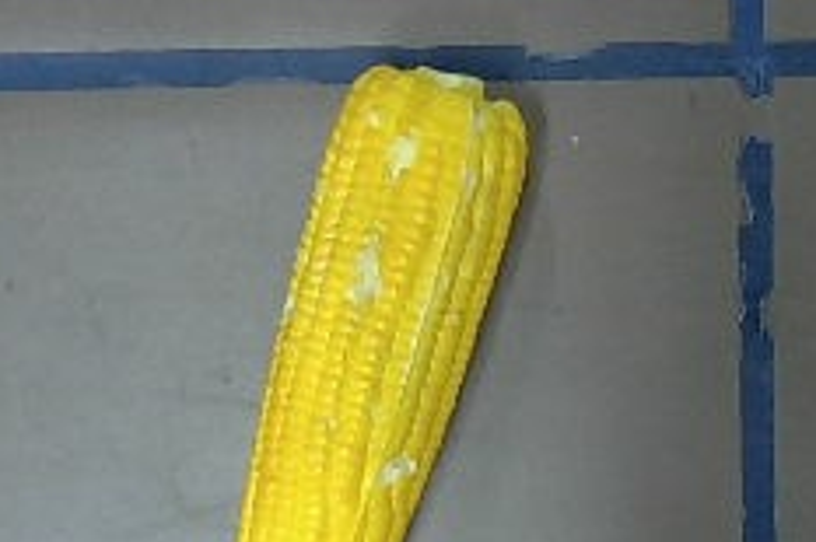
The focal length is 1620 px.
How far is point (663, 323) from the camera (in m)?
0.448
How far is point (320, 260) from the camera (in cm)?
40.4
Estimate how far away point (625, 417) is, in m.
0.452
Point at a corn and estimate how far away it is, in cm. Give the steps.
Location: (418, 183)
Endpoints: (272, 377), (447, 427)
Apparent span = √((447 - 272)² + (427 - 377)²) = 182 px
Actual span ≈ 4.6 cm
Depth = focal length × actual span / apparent span = 1620 × 4.6 / 182 = 40.9 cm
